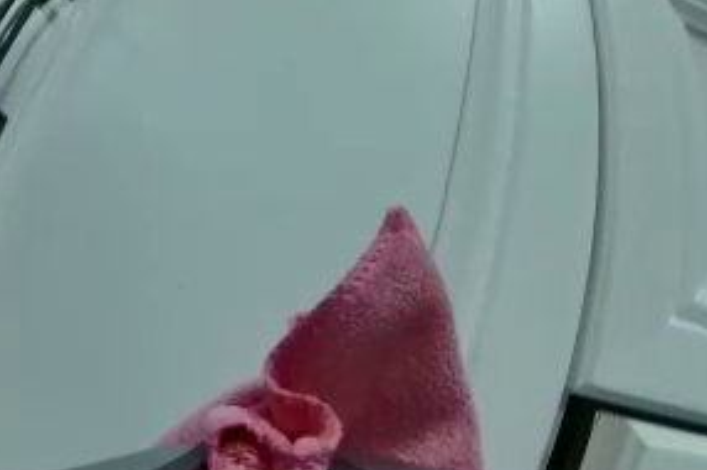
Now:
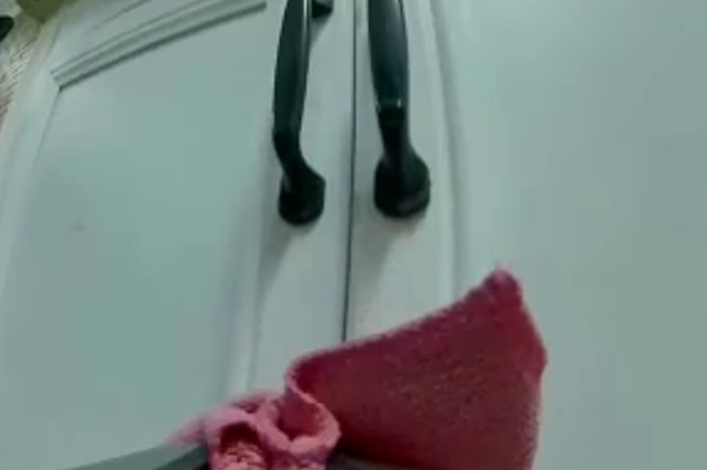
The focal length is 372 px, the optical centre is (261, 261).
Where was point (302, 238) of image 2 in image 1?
out of view
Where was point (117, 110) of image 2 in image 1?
out of view
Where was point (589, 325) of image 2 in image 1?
[29, 219]
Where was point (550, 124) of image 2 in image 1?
[76, 99]
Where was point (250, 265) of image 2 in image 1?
out of view
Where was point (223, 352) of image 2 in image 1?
out of view
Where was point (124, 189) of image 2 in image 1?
out of view
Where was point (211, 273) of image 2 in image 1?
out of view
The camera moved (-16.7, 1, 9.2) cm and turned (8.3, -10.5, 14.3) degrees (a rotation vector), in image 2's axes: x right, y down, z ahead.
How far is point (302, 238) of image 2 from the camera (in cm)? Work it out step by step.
In image 1: out of view, so can't triangulate
Estimated depth ≈ 13.1 cm
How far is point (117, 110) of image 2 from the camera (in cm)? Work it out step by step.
In image 1: out of view, so can't triangulate
Estimated depth ≈ 22.0 cm
